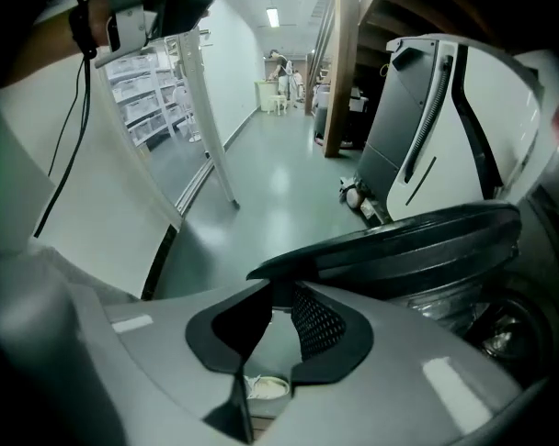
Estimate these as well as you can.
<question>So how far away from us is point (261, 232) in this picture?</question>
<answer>84.4cm</answer>
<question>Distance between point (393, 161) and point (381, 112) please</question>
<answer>26.9cm</answer>
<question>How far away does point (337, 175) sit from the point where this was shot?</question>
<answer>115.5cm</answer>
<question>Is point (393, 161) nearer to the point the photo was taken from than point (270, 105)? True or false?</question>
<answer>true</answer>
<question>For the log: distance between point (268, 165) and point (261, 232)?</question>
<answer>76.6cm</answer>
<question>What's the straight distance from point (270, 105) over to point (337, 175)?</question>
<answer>301.8cm</answer>
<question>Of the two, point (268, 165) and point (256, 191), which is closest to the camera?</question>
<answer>point (256, 191)</answer>
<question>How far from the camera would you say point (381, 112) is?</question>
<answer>46.5cm</answer>
